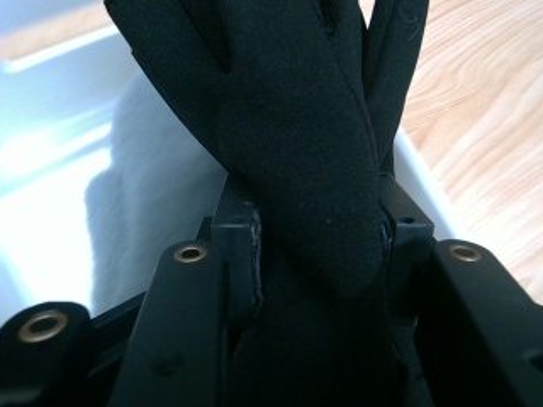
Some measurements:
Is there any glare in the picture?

Yes, there is a bright glare on the shiny pale surface at the left.

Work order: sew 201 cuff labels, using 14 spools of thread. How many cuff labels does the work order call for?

The work order calls for 201 cuff labels.

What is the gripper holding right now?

It is holding a piece of black fabric that looks like a glove.

How far is the spot at pixel (146, 195) located from the surface at (274, 207) in m? Tell me briefly.

0.158 metres

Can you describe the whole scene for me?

A black gripper is pinching a dark fabric item between its two jaws. Behind it is a shiny, pale surface that looks like a tray or bin, resting on a light surface with a wood grain pattern.

What is the true 3D distance from the surface at (175, 202) to the surface at (430, 109) in m? Tell me briefly.

Around 0.201 metres, point to point.

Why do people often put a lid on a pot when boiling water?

A lid keeps heat and steam in, so the water boils sooner.

What is the direct line distance between the surface at (379, 292) and the surface at (375, 262) in m? Tell me briefly.

approx 0.008 metres

The spot at pixel (146, 195) is how far from the camera in m? Tell me briefly.

Roughly 0.225 metres from the viewpoint.

